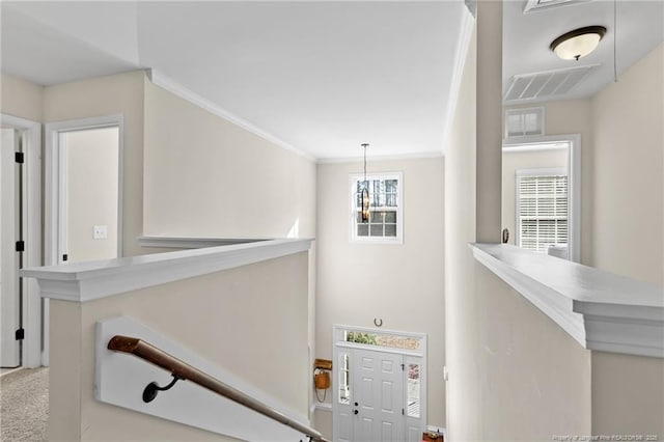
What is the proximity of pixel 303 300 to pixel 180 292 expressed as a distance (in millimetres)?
1413

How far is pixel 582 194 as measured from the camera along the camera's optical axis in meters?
3.42

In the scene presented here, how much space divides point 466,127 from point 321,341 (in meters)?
5.30

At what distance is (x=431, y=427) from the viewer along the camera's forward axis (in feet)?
18.7

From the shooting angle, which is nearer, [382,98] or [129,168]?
[129,168]

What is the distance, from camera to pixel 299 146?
565 cm

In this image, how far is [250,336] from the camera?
2.00m

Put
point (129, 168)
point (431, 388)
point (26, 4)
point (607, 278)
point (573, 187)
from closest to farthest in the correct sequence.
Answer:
point (607, 278) < point (26, 4) < point (129, 168) < point (573, 187) < point (431, 388)

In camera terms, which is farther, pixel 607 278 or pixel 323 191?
pixel 323 191

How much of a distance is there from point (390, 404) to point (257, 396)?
15.6ft

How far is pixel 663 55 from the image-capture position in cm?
235

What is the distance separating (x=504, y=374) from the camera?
4.07 ft

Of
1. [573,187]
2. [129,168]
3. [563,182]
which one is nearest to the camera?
[129,168]

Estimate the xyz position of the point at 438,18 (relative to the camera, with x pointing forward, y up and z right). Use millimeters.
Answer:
(2139, 1275, 669)

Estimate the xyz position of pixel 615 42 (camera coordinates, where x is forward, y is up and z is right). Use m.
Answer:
(2.39, 1.26, 1.99)

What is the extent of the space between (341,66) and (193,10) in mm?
1171

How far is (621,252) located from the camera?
290 cm

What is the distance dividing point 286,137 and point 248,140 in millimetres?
810

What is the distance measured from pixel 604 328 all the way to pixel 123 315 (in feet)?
4.22

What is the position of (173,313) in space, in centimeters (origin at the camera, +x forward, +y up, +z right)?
(139, -38, -65)

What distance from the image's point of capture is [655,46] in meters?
2.40

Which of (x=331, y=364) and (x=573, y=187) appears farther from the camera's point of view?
(x=331, y=364)

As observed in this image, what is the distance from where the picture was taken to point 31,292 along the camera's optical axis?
116 inches
